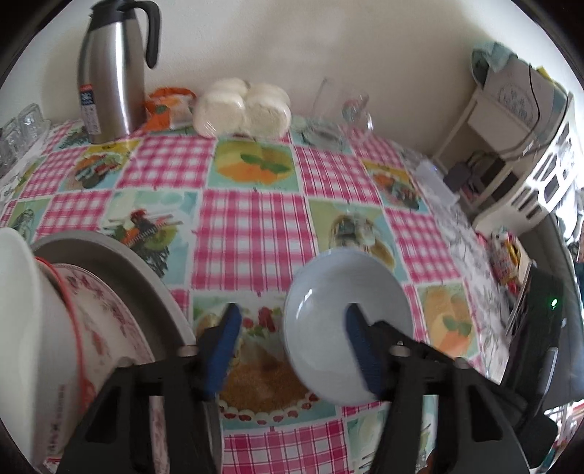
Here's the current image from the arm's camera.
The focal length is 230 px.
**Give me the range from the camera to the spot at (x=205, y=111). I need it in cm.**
~25.3 cm

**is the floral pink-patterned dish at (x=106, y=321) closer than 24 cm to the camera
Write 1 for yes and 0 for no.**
1

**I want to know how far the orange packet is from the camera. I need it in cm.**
~25.7 cm

